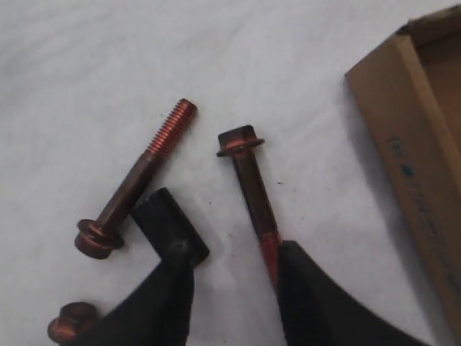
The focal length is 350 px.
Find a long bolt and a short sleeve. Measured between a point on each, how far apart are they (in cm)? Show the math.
Long bolt: pixel (137, 180), depth ≈ 15.2 cm
Short sleeve: pixel (171, 229), depth ≈ 14.9 cm
Gap across the image ≈ 2.5 cm
Depth gap = 15.2 - 14.9 = 0.3 cm
Straight-line distance = sqrt(gap across the image^2 + depth gap^2) = sqrt(2.5^2 + 0.3^2) = 2.5 cm
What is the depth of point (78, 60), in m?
0.17
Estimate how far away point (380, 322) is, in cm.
6.7
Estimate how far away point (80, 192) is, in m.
0.17
